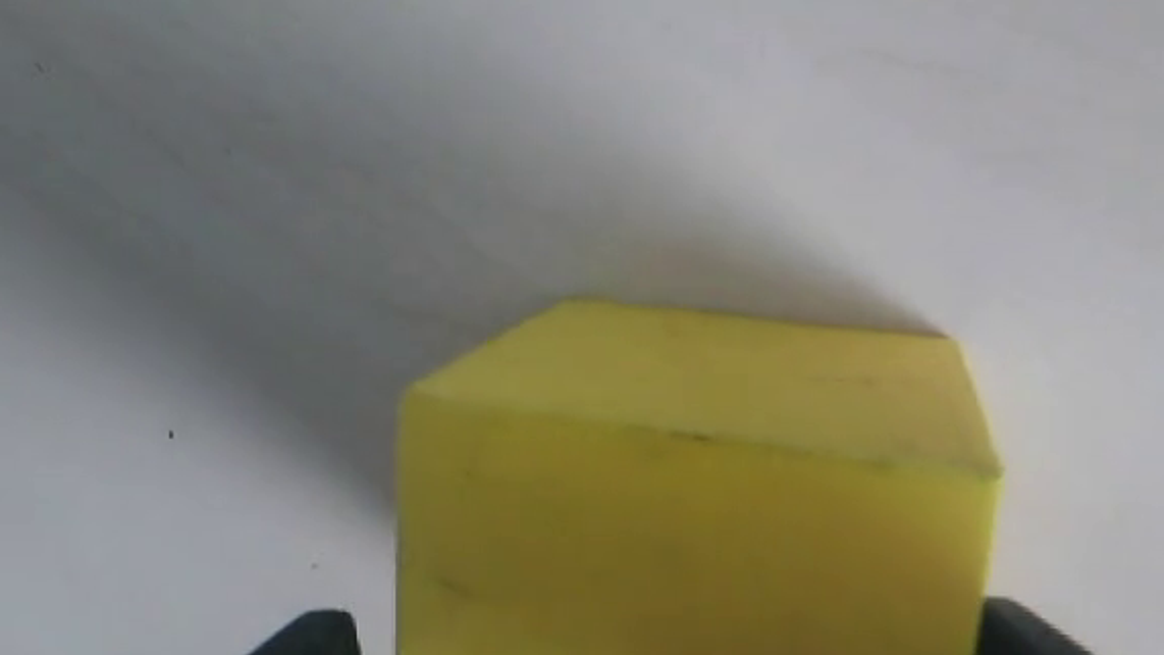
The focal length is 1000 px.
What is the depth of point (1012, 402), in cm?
15.0
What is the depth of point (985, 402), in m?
0.151
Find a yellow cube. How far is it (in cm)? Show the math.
Location: (698, 531)
Opposite edges: (401, 596), (973, 648)
Span in pixels = √((973 - 401)² + (648 - 596)²) = 574 px
Actual span ≈ 5.9 cm
Depth = focal length × actual span / span in pixels = 1000 × 5.9 / 574 = 10.3 cm
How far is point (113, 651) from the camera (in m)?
0.201
